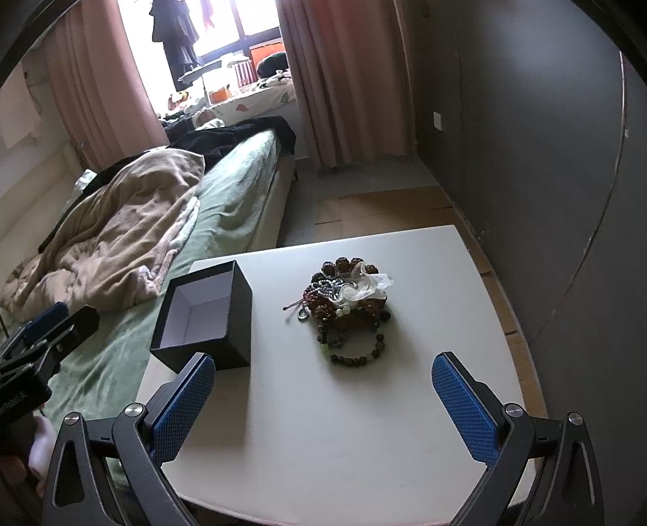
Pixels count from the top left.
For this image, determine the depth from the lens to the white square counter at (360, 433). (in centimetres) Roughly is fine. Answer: 19 cm.
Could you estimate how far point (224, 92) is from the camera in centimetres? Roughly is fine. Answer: 157 cm.
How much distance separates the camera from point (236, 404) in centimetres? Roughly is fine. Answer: 23 cm.
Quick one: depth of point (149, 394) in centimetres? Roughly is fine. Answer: 24 cm.
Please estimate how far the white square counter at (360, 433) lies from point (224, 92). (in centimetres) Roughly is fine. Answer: 216 cm.
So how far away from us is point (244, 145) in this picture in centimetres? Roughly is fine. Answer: 101 cm.
